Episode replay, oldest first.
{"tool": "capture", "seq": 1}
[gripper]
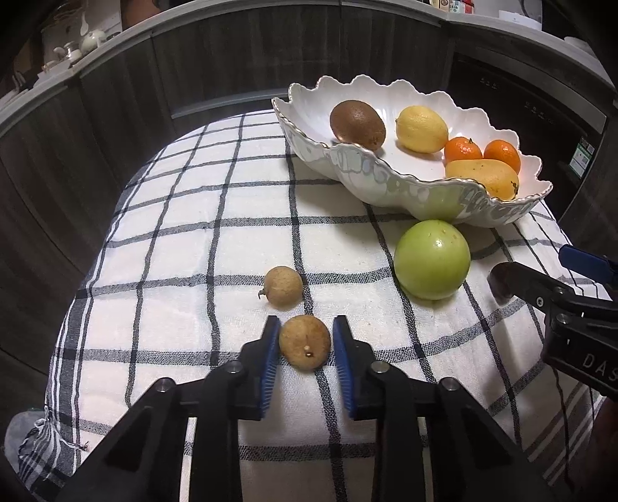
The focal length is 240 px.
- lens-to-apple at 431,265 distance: 112 millimeters
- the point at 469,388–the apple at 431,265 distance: 78 millimeters
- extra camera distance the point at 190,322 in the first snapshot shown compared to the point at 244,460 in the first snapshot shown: 46 millimeters
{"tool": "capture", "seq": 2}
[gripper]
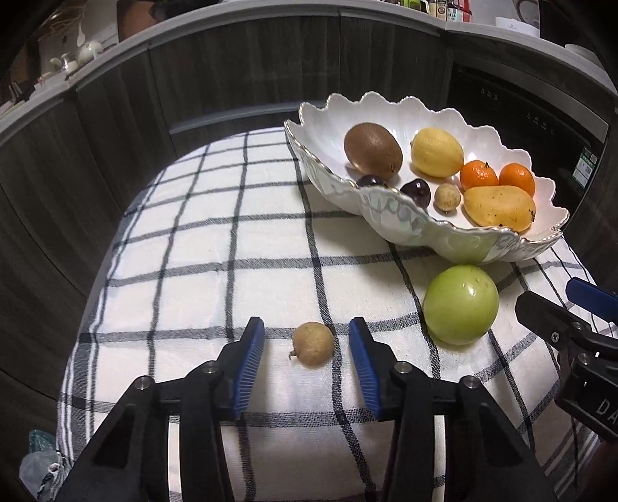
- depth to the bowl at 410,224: 115 millimeters
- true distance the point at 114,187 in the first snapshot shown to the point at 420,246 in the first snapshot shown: 1162 millimeters
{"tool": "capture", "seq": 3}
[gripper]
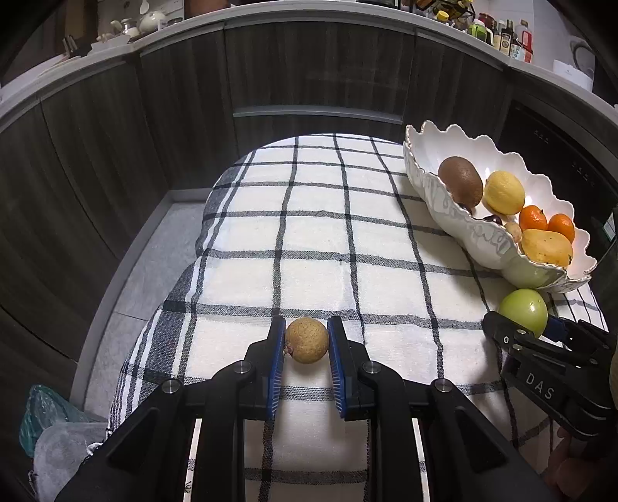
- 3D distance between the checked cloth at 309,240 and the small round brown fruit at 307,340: 109 millimeters
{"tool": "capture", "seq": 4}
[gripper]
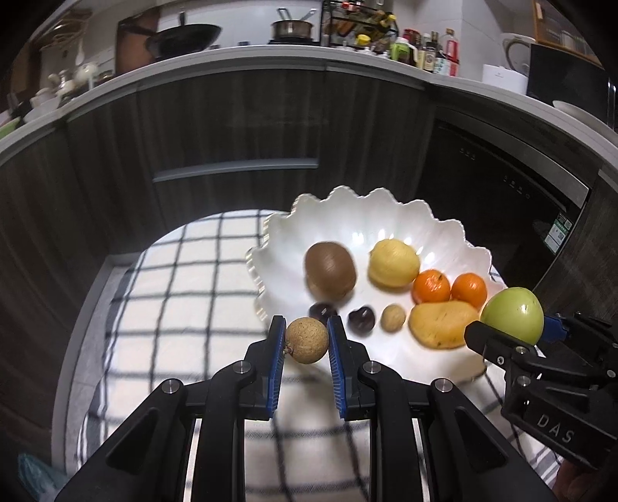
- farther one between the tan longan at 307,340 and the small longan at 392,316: the small longan
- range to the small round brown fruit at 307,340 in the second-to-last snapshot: 107 millimeters
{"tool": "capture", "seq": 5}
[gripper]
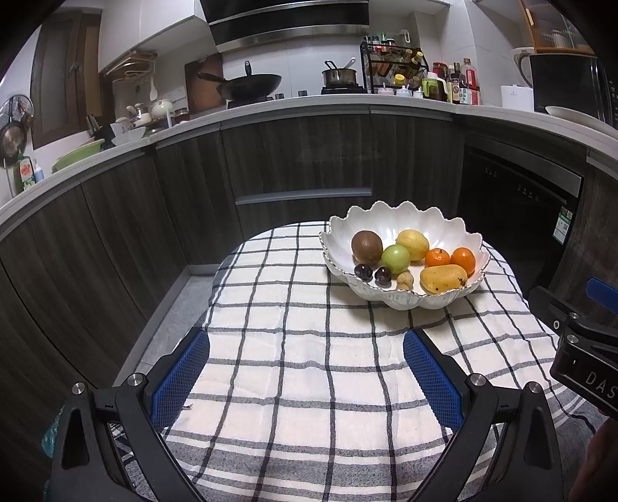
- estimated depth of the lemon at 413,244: 369 millimeters
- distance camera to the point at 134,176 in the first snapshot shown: 243 millimeters
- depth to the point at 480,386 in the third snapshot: 118 millimeters
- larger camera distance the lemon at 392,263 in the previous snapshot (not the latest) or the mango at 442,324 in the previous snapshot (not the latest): the lemon
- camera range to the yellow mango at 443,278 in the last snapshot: 302 millimeters
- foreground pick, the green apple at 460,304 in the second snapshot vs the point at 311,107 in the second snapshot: the green apple at 460,304 in the second snapshot
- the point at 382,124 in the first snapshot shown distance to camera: 200 millimeters
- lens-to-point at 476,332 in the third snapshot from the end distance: 146 millimeters
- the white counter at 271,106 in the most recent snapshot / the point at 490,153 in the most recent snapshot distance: 798 millimeters
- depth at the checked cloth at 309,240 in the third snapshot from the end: 201 millimeters
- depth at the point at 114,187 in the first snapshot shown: 756 millimeters
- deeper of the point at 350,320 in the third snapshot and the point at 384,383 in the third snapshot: the point at 350,320 in the third snapshot
